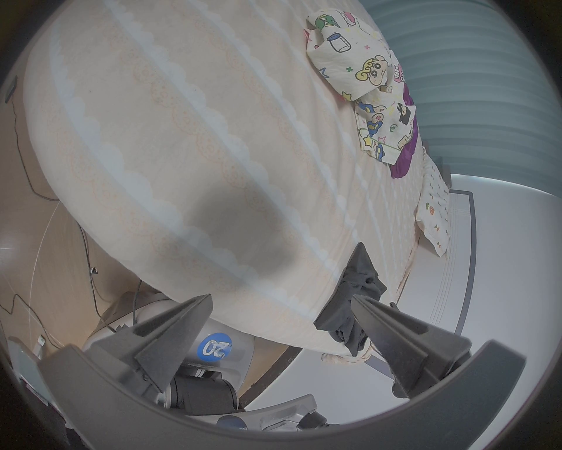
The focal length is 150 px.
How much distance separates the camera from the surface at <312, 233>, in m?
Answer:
0.189
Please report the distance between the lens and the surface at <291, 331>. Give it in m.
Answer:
0.204
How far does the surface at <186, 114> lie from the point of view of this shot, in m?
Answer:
0.088
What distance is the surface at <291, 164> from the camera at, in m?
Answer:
0.154
